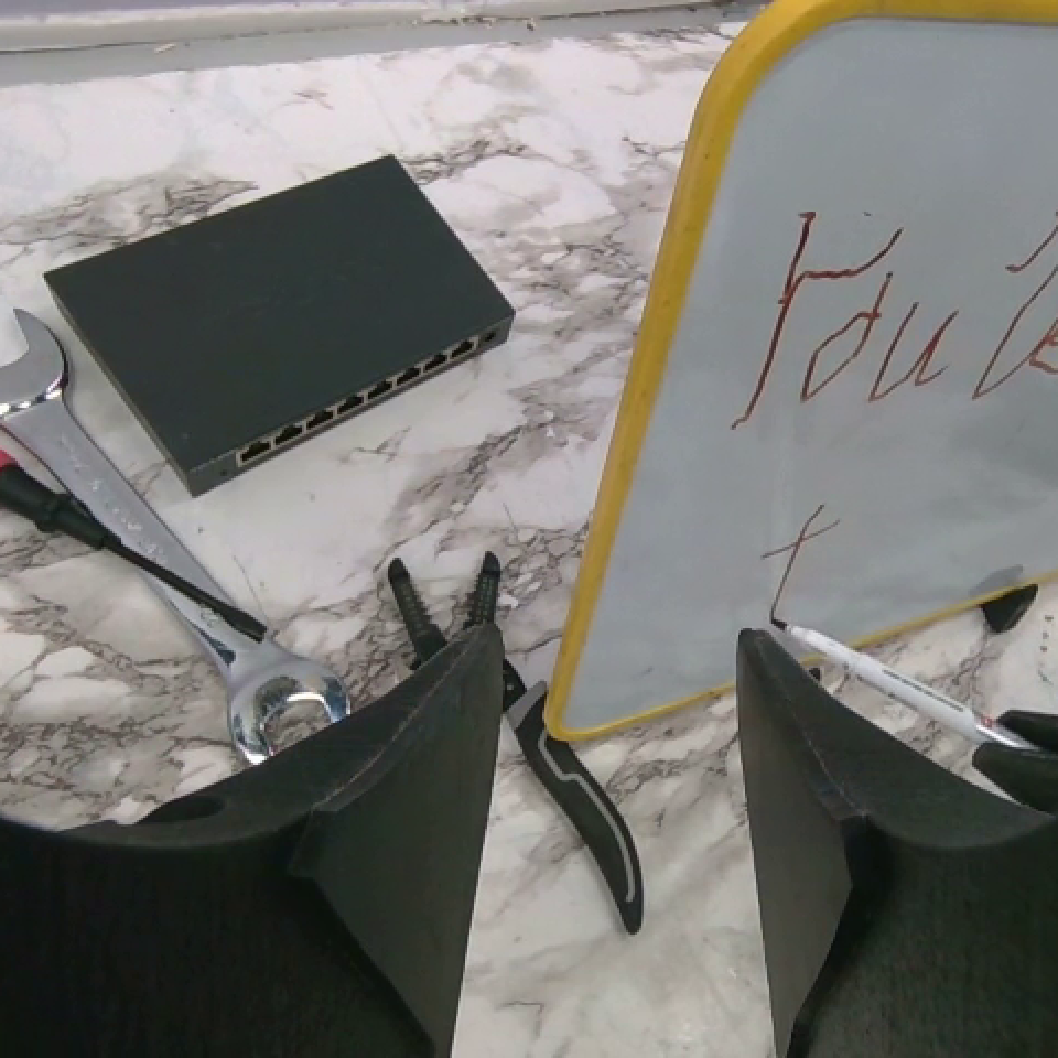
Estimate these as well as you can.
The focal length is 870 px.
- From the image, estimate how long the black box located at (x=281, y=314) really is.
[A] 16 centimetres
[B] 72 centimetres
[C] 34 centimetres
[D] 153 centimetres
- [A] 16 centimetres
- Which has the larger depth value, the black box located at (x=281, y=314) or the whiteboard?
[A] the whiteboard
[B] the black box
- [B] the black box
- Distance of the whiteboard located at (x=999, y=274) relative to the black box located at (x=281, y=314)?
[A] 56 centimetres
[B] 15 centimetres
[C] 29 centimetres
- [C] 29 centimetres
